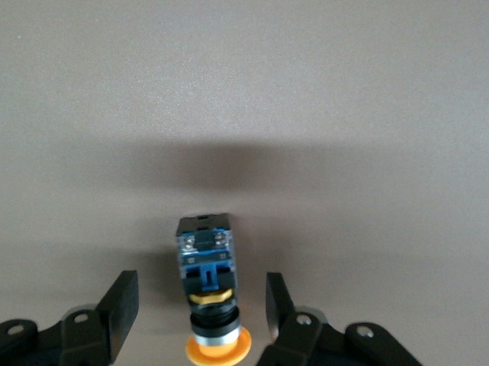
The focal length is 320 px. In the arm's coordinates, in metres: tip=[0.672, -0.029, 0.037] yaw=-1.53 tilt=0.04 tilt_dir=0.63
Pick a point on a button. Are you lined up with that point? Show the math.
Button: at (205, 290)
Where the gripper would land: (205, 280)
Error right in the image ≈ 0.000 m
Error up in the image ≈ -0.006 m
Image right, in the arm's axes = (cos(yaw), sin(yaw)) = (cos(-1.53), sin(-1.53)) = (0.041, -0.999)
Image up, in the arm's axes = (-sin(yaw), cos(yaw)) = (0.999, 0.041)
Move = error right * image right + error up * image up = 0.000 * (0.041, -0.999) + (-0.006) * (0.999, 0.041) = (-0.006, 0.000) m
Target = tip + move = (0.672, -0.029) + (-0.006, 0.000) = (0.666, -0.029) m
Distance to move = sqrt((-0.006)^2 + 0.000^2) = 0.006 m
Lined up (within 0.02 m)? 0.006 < 0.02, so yes
